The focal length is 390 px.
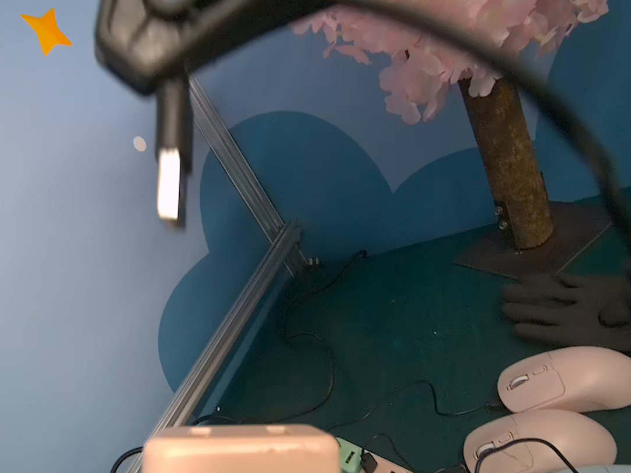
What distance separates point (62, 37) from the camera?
560 mm

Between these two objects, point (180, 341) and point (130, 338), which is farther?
point (180, 341)

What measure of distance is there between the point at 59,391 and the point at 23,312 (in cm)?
10.8

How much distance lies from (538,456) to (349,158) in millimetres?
514

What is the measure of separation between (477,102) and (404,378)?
30.8 cm

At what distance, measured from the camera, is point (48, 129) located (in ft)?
1.67

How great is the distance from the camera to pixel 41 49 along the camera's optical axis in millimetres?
528

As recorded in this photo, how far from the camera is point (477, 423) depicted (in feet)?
1.38

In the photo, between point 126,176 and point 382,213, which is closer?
point 126,176

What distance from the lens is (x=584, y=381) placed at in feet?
1.26

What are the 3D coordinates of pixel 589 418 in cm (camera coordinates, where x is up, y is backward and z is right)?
(-15.4, -38.4, 23.8)

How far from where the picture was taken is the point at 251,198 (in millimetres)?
809

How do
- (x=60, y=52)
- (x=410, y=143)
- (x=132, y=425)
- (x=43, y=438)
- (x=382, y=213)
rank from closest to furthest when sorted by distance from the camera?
(x=43, y=438) < (x=132, y=425) < (x=60, y=52) < (x=410, y=143) < (x=382, y=213)

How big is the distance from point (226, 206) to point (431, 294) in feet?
1.31

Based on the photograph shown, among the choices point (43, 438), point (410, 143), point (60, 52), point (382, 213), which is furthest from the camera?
point (382, 213)

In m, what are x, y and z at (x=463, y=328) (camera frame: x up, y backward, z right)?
(-0.113, -0.532, 0.181)

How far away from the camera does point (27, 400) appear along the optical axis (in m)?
0.41

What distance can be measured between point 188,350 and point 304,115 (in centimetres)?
43.3

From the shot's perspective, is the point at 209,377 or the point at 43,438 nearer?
the point at 43,438

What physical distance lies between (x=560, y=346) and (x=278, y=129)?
533 millimetres

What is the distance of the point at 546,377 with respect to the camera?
40.2 centimetres

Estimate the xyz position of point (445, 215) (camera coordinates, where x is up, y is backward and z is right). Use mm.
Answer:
(26, -737, 211)

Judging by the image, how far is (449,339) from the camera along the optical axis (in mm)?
528
